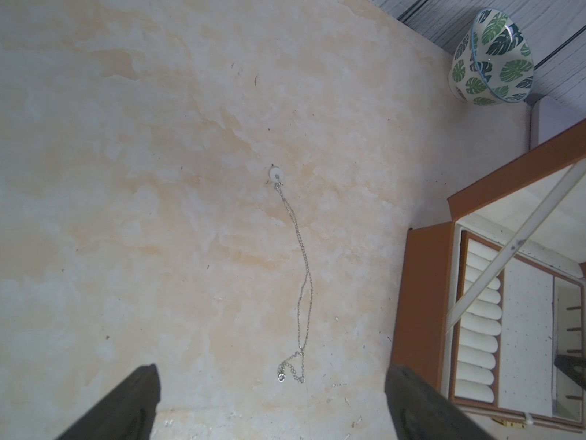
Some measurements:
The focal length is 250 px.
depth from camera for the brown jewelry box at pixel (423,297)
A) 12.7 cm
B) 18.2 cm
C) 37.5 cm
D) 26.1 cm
D)
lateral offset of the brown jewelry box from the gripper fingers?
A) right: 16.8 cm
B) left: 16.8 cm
A)
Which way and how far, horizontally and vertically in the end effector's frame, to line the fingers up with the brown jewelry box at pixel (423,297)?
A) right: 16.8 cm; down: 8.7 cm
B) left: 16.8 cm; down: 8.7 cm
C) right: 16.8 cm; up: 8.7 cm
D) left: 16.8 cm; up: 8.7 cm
A)
